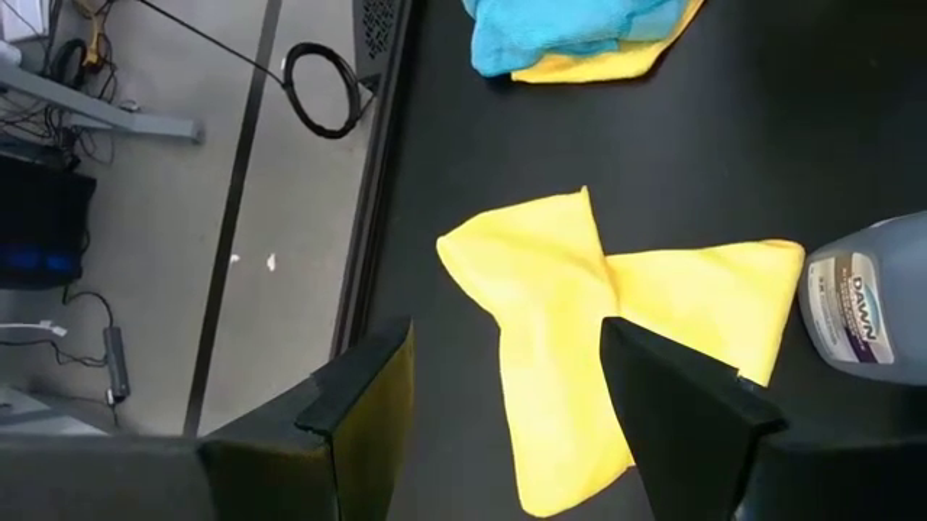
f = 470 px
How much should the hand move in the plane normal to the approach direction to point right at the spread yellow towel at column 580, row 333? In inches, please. 2.9 inches right / 4.5 inches down
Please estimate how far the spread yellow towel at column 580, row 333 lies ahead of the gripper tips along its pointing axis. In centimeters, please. about 21.8 centimeters
